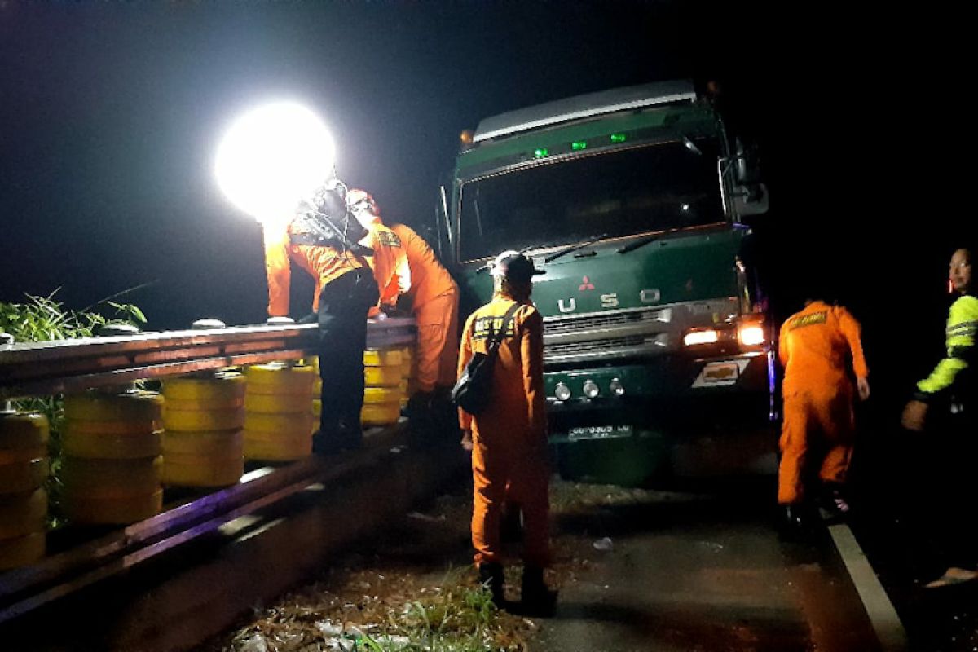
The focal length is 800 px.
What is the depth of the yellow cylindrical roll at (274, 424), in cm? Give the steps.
Endpoints: (244, 424), (313, 424)
Physical span ≈ 39.3 cm
Span in pixels = 313 − 244 = 69 px
Distance = focal length × physical span ÷ span in pixels = 800 × 39.3 ÷ 69 = 455.7 cm
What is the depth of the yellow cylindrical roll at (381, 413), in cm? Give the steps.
Endpoints: (361, 414), (400, 413)
Physical span ≈ 28.9 cm
Span in pixels = √((400 − 361)² + (414 − 413)²) = 39 px
Distance = focal length × physical span ÷ span in pixels = 800 × 28.9 ÷ 39 = 592.8 cm
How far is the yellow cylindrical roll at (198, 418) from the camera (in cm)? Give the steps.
Endpoints: (162, 419), (244, 418)
Physical span ≈ 39.2 cm
Span in pixels = √((244 − 162)² + (419 − 418)²) = 82 px
Distance = focal length × physical span ÷ span in pixels = 800 × 39.2 ÷ 82 = 382.4 cm
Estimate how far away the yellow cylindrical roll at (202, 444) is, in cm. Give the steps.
Endpoints: (162, 445), (243, 443)
Physical span ≈ 39.0 cm
Span in pixels = √((243 − 162)² + (445 − 443)²) = 81 px
Distance = focal length × physical span ÷ span in pixels = 800 × 39.0 ÷ 81 = 385.2 cm
